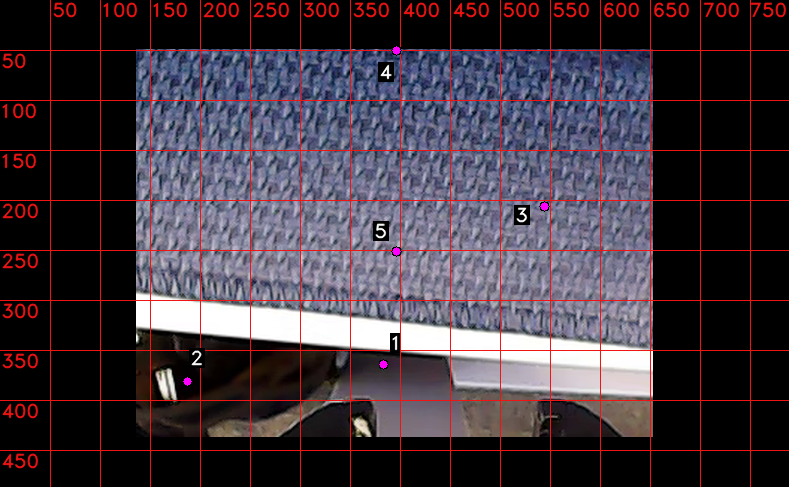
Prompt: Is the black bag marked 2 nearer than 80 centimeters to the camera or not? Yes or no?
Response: yes

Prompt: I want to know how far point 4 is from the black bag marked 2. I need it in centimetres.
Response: 16.6 centimeters

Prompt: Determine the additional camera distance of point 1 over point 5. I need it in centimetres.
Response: 12.1 centimeters

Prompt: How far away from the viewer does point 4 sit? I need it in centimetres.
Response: 24.9 centimeters

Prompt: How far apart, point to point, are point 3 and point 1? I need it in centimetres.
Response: 14.2 centimeters

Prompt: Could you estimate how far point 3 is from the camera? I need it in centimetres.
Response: 25.3 centimeters

